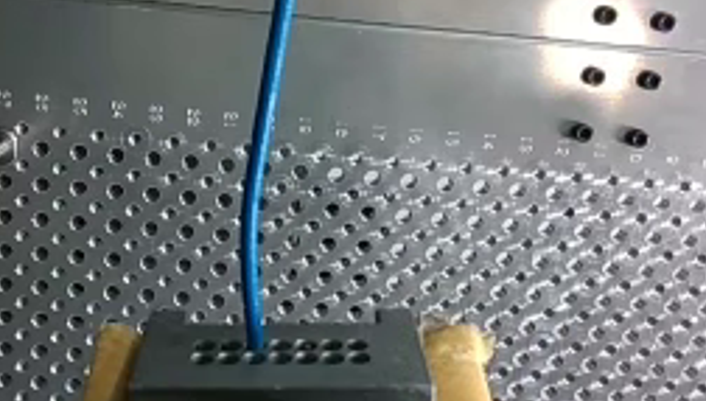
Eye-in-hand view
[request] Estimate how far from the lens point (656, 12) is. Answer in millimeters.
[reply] 454 millimeters
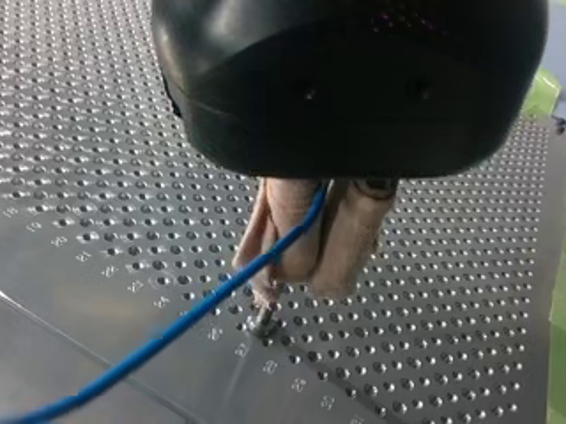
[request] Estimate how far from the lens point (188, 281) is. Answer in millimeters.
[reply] 362 millimeters
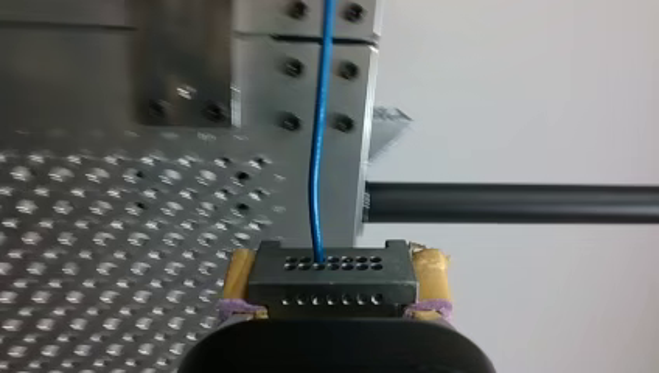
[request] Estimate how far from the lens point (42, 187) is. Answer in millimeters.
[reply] 268 millimeters
